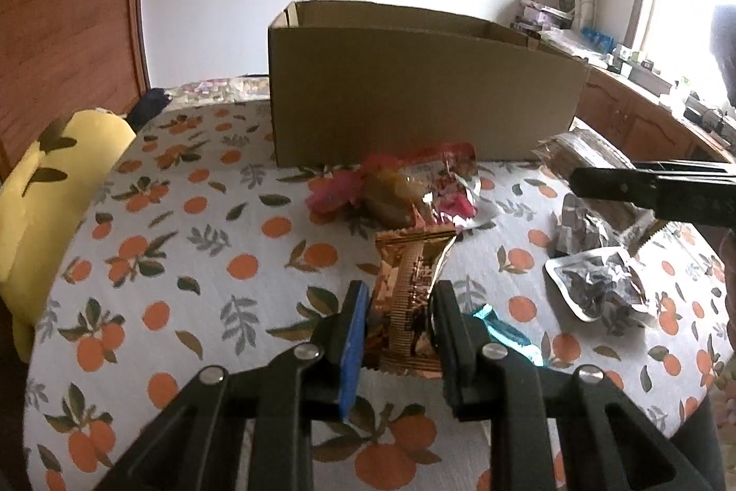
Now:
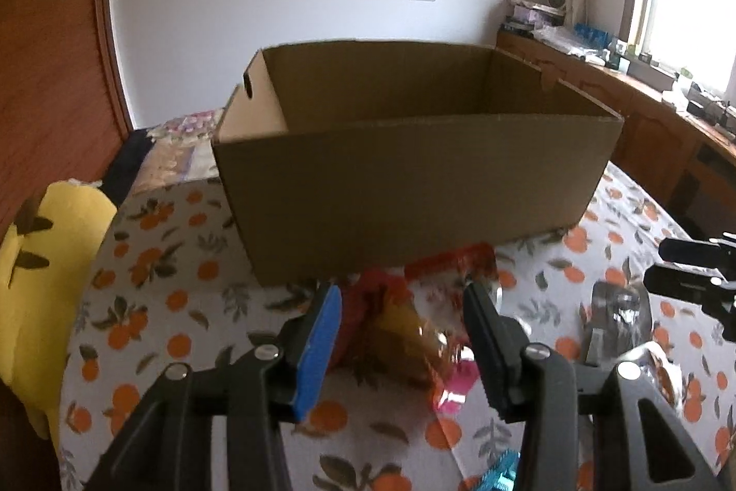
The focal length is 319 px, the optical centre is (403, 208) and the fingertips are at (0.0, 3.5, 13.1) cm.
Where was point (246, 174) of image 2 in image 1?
[287, 58]
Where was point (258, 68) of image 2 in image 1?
[292, 12]
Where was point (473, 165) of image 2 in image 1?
[461, 75]
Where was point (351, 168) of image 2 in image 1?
[368, 61]
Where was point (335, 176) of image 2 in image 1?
[354, 65]
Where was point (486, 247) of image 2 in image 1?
[469, 146]
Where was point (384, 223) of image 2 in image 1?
[387, 113]
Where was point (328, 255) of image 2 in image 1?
[339, 141]
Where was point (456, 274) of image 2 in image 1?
[442, 164]
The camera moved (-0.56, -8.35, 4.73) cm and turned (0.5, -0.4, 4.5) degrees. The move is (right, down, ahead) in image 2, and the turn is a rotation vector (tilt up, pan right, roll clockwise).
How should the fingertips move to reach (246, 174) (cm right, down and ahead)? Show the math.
Same point in image 1: (287, 58)
Lens distortion: too large to triangulate
Estimated depth ≈ 15.1 cm
Right of the camera ≈ -8.1 cm
Down from the camera ≈ -1.8 cm
Offset = (right, down, depth) − fingertips = (-8.1, -1.8, 15.1) − (0.0, 3.5, 13.1) = (-8.1, -5.3, 2.0) cm
Between the fingers? no
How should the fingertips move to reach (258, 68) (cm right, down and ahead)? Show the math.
Same point in image 1: (292, 12)
Lens distortion: too large to triangulate
Estimated depth ≈ 27.5 cm
Right of the camera ≈ -14.5 cm
Down from the camera ≈ -14.1 cm
Offset = (right, down, depth) − fingertips = (-14.5, -14.1, 27.5) − (0.0, 3.5, 13.1) = (-14.5, -17.6, 14.4) cm
Between the fingers? no
